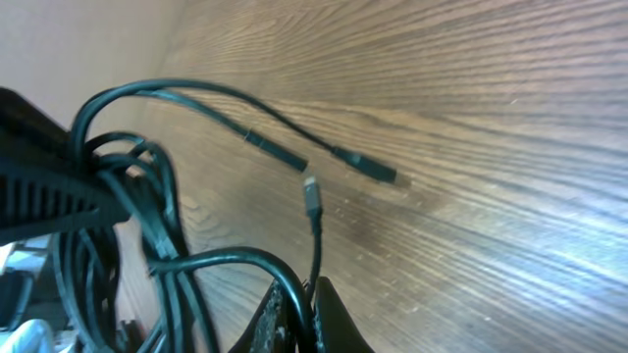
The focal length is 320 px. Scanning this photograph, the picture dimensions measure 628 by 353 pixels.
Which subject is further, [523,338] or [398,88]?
[398,88]

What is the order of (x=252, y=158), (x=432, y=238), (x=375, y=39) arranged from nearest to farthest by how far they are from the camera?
1. (x=432, y=238)
2. (x=375, y=39)
3. (x=252, y=158)

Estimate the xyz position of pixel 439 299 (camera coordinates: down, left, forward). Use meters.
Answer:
(0.077, -0.079, 0.196)

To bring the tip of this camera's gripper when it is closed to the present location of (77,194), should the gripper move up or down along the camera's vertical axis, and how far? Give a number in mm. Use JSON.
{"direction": "up", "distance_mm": 26}

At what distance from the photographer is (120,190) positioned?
15.0cm

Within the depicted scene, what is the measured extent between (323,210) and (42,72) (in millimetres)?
748

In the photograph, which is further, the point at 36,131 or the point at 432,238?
the point at 432,238

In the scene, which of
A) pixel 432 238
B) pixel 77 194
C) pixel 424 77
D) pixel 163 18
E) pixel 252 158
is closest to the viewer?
pixel 77 194

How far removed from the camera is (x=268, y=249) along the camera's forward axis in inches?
12.46

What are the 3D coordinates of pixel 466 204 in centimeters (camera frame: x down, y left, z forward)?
(1.9, -9.8, 20.1)

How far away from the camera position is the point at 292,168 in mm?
326

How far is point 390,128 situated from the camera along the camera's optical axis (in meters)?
0.26

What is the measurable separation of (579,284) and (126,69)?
2.965 ft

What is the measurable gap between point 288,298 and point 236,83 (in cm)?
44.4

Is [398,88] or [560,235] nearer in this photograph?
[560,235]

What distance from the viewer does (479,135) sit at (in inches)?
8.22

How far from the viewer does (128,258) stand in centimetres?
57.6

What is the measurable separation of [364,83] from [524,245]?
0.18 m

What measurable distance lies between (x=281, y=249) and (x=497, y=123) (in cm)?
20.8

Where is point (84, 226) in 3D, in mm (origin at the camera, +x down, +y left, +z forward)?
(25, 110, 154)

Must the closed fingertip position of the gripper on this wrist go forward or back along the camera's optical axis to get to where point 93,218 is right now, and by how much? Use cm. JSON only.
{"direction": "forward", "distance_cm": 5.8}

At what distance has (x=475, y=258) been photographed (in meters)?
0.19

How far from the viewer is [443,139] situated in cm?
22.5

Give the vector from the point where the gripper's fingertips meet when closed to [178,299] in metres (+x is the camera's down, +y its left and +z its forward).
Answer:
(0.015, 0.053, 0.032)

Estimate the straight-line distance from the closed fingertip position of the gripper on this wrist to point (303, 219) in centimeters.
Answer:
20.1

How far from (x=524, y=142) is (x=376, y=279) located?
0.429 ft

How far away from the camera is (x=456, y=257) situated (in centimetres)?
19.7
